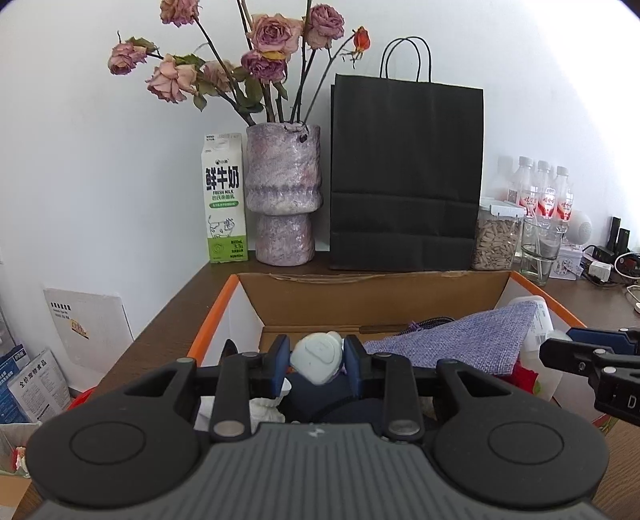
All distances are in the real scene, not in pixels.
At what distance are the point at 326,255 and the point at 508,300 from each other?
34.2cm

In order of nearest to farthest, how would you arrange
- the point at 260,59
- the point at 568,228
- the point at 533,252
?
the point at 260,59 < the point at 533,252 < the point at 568,228

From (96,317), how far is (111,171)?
0.47 m

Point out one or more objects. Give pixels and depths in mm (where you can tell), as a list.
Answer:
- black paper bag (404, 176): 457 mm
- purple cloth pouch (460, 340): 182 mm
- pale rounded white gadget (318, 356)
- milk carton (224, 200): 499 mm
- orange-edged cardboard box (372, 280): 314 mm

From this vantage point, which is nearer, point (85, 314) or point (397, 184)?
point (397, 184)

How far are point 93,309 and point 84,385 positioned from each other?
0.49m

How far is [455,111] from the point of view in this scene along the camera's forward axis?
15.91 inches

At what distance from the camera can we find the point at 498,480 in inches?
1.44

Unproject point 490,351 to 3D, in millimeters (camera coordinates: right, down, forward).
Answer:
(101, 49, 149)

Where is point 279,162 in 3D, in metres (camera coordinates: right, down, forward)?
(-0.060, -0.163, 0.444)

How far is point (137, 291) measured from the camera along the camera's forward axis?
69.7cm

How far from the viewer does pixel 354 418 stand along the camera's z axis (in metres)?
0.16

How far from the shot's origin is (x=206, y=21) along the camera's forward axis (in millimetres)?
441

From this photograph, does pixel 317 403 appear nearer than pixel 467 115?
Yes

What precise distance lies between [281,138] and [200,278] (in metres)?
0.26

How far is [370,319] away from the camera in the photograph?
332 millimetres

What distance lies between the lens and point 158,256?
65.4 centimetres

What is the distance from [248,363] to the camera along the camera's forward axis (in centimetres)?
9.5
